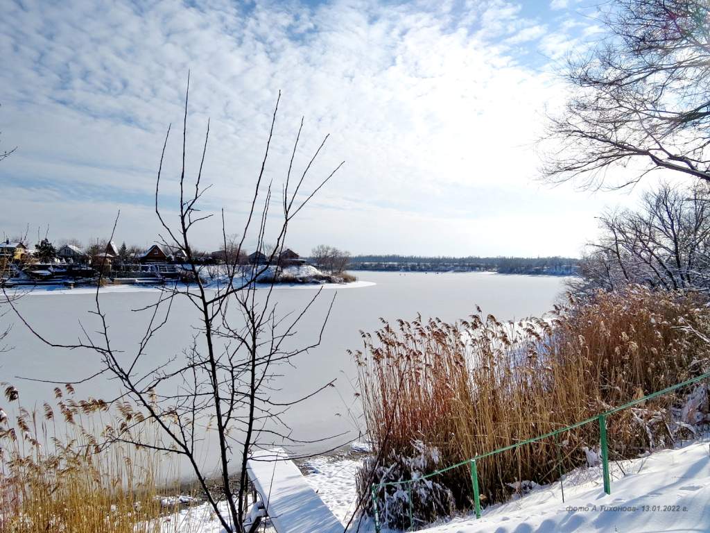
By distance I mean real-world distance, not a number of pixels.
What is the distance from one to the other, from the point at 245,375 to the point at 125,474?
2329 mm

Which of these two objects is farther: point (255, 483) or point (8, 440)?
point (8, 440)

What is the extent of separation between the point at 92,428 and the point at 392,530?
161 inches

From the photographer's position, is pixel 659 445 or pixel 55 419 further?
pixel 55 419

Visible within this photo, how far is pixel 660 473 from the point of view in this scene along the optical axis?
2369 mm

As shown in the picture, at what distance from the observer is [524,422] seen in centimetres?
368

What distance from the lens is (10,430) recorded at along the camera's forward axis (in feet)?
10.5

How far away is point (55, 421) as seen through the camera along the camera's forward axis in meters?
5.76

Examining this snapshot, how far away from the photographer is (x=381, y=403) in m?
4.23

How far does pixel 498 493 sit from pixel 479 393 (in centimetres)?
82

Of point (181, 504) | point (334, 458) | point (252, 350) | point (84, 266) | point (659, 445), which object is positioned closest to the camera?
point (252, 350)

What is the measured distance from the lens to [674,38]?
554 centimetres

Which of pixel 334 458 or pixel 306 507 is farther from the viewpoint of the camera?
pixel 334 458

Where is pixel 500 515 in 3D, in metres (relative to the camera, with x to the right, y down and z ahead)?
(0.89, 1.51, 2.62)

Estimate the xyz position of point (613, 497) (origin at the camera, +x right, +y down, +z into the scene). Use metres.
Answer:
(1.27, 1.14, 2.12)

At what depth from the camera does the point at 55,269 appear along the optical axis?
2953 centimetres

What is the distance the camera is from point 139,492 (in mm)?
3291

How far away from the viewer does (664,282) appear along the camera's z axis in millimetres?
8586

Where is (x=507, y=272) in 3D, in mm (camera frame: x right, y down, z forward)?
(24031, 926, 67812)

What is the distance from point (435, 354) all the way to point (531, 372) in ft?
2.82

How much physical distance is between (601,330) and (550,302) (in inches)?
638

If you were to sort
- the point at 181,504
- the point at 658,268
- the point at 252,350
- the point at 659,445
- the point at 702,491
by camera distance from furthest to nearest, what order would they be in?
the point at 658,268, the point at 181,504, the point at 659,445, the point at 702,491, the point at 252,350

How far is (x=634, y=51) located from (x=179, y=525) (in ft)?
25.1
